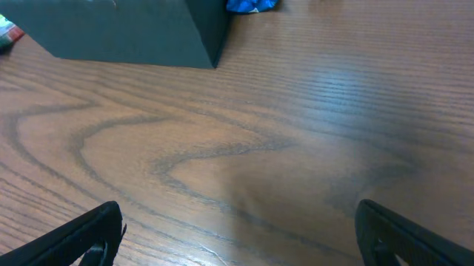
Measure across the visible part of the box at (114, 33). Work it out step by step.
Actual size ≈ 19.8 cm
Opposite edges: (28, 33), (226, 33)
Size in the image = 226 - 28 = 198 px
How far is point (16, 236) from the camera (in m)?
0.196
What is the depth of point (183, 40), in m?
0.200
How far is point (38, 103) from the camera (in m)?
0.258
